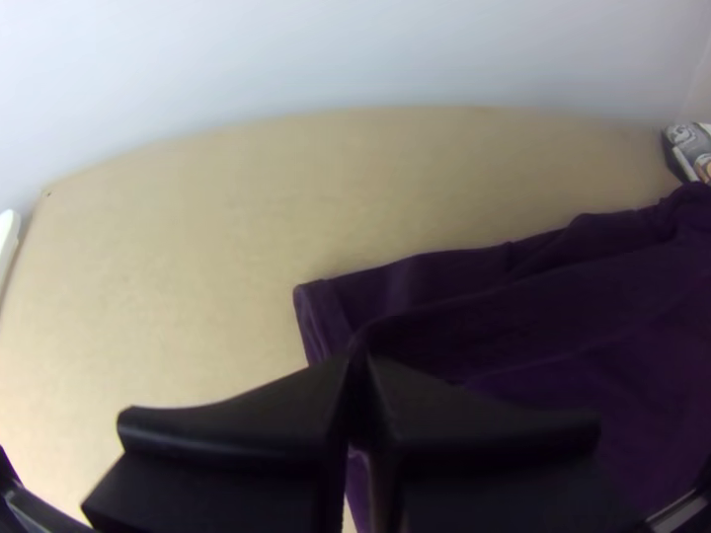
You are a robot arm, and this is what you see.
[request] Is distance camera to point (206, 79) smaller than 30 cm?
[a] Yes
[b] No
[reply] [b] No
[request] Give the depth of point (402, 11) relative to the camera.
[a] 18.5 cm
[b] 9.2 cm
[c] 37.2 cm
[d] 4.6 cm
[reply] [c] 37.2 cm
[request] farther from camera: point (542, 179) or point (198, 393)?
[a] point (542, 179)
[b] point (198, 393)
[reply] [a] point (542, 179)
